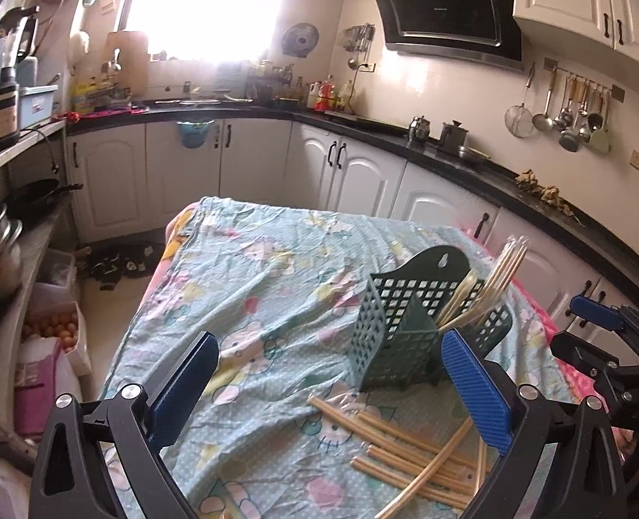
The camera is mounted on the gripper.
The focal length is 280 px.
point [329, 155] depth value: 1.25 m
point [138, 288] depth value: 1.09 m
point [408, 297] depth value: 0.31 m
